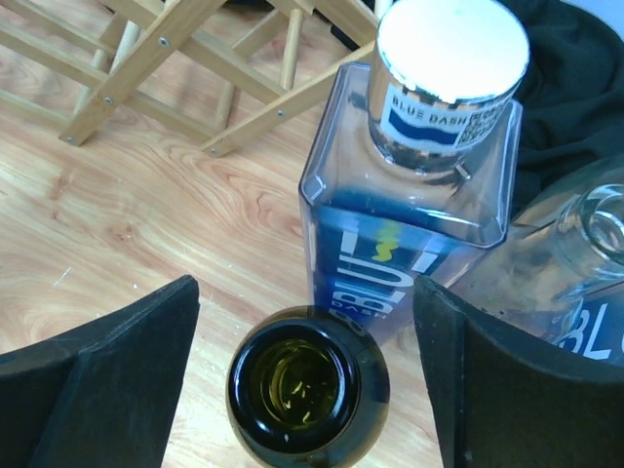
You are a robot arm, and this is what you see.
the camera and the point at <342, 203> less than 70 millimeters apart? no
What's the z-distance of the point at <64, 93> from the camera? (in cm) 47.1 centimeters
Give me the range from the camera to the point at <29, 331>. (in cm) 37.9 centimeters
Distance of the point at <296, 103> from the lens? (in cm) 33.9 centimeters
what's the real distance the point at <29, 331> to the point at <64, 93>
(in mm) 262 millimeters
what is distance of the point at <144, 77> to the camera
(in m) 0.328 meters
